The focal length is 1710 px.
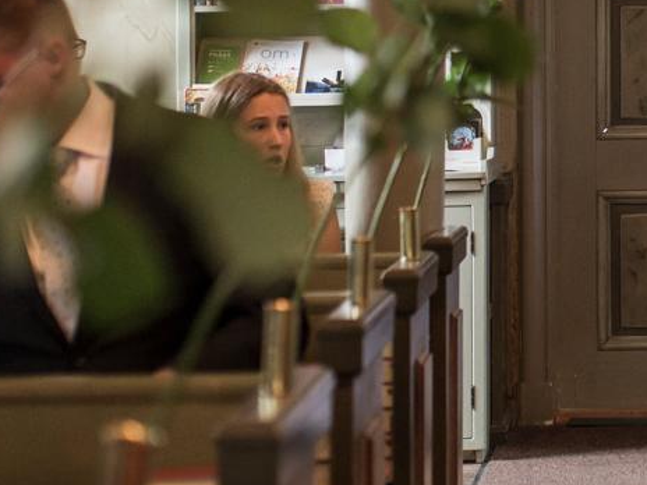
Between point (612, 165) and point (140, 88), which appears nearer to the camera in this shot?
point (140, 88)

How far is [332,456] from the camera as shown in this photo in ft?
8.22

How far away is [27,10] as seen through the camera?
2038 mm

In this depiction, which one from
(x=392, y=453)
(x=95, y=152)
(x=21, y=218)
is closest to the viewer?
(x=21, y=218)

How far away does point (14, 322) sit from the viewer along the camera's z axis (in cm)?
257

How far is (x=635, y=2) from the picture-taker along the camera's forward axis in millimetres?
6310

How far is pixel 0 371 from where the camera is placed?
8.52ft

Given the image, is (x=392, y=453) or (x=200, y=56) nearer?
(x=392, y=453)

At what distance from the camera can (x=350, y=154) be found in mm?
4085

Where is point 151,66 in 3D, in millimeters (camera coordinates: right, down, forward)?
(-83, -86, 836)

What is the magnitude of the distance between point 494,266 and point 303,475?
13.3 feet

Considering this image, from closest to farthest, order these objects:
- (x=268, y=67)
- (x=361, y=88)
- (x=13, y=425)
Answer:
1. (x=361, y=88)
2. (x=13, y=425)
3. (x=268, y=67)

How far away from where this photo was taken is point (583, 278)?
637 centimetres

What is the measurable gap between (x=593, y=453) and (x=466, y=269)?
0.77 m

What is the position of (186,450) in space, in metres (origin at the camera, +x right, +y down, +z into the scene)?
(-0.16, 0.24, 2.05)

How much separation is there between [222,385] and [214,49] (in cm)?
434

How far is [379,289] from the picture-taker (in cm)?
306

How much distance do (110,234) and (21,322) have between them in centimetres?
177

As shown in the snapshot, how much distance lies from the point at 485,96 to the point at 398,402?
1.66m

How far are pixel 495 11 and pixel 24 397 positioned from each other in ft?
2.86

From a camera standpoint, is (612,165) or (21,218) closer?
(21,218)

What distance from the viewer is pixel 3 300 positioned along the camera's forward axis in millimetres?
2582

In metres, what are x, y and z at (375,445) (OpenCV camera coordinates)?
(0.08, 0.32, 2.73)
